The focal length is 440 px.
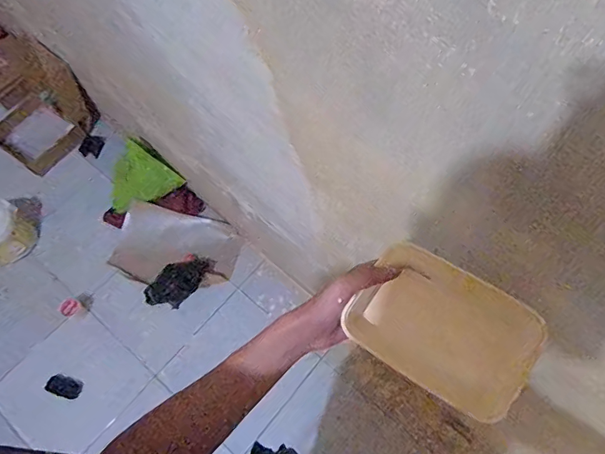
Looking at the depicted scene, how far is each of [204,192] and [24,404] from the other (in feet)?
3.196

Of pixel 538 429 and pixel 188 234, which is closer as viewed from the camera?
pixel 538 429

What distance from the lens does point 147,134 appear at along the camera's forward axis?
164.5 cm

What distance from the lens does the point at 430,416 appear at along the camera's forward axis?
1.351 m

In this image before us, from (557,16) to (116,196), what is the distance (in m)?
1.683

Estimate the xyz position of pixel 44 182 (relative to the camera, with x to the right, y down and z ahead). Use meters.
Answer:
(-1.125, -0.192, 2.011)

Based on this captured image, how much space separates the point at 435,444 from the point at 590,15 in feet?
4.404

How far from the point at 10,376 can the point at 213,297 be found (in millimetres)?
749

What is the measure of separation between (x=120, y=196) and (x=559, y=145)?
1.624 meters

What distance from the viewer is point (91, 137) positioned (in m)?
1.879

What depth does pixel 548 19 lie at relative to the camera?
299 mm

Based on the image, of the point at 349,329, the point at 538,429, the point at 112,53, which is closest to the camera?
the point at 349,329

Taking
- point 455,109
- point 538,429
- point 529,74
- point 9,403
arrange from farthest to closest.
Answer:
1. point 9,403
2. point 538,429
3. point 455,109
4. point 529,74

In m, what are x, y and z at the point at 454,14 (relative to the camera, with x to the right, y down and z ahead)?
(0.126, -0.175, 0.355)

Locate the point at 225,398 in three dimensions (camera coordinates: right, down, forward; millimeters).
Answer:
(-78, 175, 454)

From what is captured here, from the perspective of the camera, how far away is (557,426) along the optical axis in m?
1.240

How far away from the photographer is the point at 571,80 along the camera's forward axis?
31.5 cm

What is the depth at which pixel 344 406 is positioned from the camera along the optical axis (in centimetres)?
143.4

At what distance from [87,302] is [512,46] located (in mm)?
1708

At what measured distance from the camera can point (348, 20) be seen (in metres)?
0.453

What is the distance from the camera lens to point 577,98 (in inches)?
12.65

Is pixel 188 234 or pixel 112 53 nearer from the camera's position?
pixel 112 53
